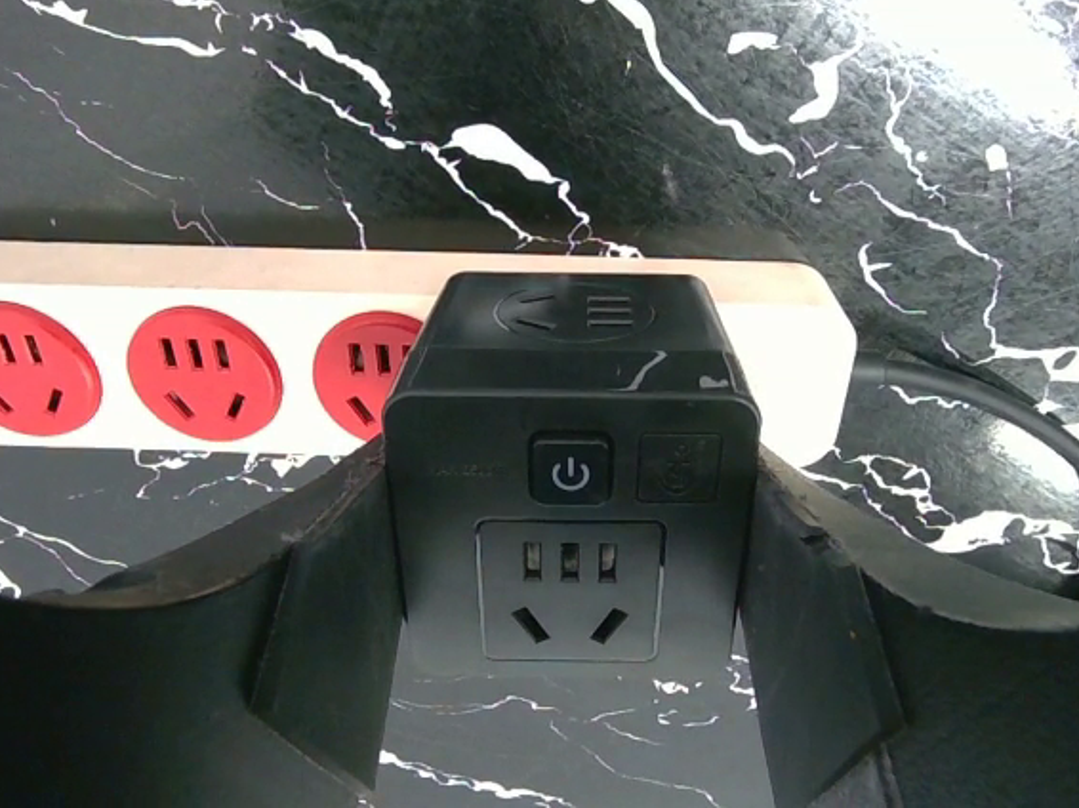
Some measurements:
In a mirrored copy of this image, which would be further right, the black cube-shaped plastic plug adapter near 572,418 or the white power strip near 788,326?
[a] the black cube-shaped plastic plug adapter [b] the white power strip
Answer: a
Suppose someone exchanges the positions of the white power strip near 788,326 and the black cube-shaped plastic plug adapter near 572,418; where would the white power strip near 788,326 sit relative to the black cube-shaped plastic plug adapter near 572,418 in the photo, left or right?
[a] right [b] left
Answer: b
